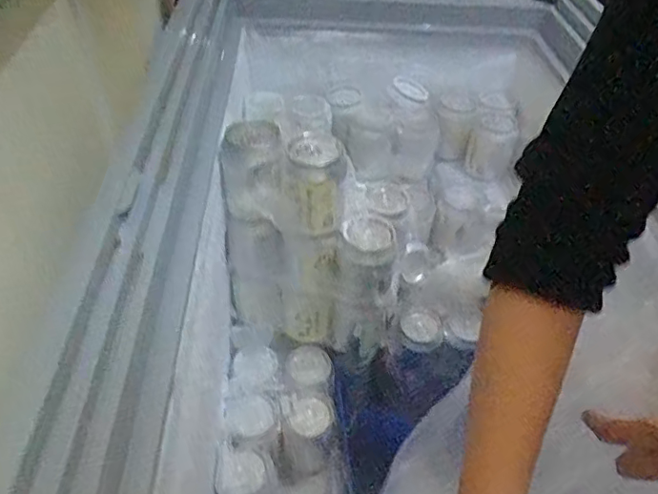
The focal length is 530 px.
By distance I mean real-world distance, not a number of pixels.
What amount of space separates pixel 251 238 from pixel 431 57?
0.441m

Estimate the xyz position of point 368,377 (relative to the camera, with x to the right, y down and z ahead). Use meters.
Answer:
(0.052, 0.170, 0.695)

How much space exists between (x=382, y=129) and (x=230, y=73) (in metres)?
0.250

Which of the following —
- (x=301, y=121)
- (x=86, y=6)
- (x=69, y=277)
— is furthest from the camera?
(x=301, y=121)

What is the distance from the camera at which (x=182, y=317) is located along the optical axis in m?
0.426

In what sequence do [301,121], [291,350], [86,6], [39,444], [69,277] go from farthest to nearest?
[301,121] > [291,350] > [86,6] > [69,277] > [39,444]

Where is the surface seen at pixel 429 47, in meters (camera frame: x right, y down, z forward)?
(0.156, -0.310, 0.824)

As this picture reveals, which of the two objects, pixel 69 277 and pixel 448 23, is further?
pixel 448 23

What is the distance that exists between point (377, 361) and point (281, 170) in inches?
12.49

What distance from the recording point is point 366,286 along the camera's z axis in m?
0.575

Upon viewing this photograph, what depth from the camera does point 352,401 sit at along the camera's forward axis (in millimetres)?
675

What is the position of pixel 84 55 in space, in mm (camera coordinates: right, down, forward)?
(-301, -235, 653)

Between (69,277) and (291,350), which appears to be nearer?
(69,277)

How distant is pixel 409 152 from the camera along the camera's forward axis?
32.00 inches

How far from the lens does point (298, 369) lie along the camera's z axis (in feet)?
2.173

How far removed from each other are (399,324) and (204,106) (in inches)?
14.77

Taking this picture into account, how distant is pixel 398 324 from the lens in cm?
72.3

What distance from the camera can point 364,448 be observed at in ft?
2.058

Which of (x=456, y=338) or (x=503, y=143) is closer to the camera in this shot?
(x=456, y=338)

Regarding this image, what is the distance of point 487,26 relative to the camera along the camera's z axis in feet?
2.740

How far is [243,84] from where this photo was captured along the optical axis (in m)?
0.727

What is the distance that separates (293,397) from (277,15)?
1.723ft

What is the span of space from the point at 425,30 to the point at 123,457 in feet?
2.439
